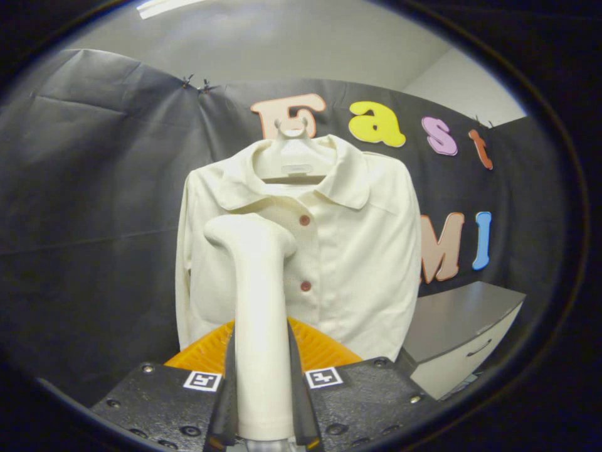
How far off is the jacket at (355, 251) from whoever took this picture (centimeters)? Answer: It's roughly 28.0 centimeters from the lens.
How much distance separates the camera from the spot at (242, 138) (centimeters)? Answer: 64.9 centimeters or so.
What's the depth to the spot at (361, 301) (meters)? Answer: It's roughly 0.267 meters from the lens.
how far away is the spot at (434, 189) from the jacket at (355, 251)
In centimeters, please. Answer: Best guess: 66.5 centimeters.
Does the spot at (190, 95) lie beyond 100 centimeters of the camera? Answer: no
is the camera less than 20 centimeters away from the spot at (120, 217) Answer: no
